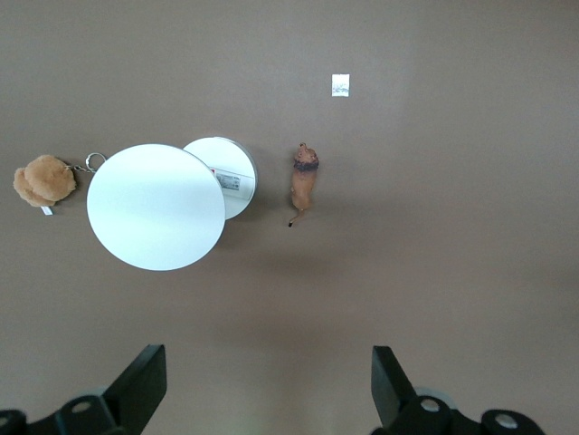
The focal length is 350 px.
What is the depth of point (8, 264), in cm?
55.0
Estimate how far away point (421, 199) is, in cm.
53.4
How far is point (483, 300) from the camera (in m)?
0.579
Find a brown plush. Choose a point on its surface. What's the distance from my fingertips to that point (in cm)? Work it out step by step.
Where the fingertips would meet: pixel (270, 354), depth ≈ 16.4 cm
Brown plush: pixel (45, 181), depth ≈ 47.5 cm
Ahead = object depth - fingertip depth = 47.5 - 16.4 = 31.1 cm
Right of the fingertips ≈ -32.7 cm
Down from the fingertips ≈ -11.6 cm
Distance = √(ahead² + right² + down²) = √(31.1² + (-32.7)² + (-11.6)²) = 46.6 cm
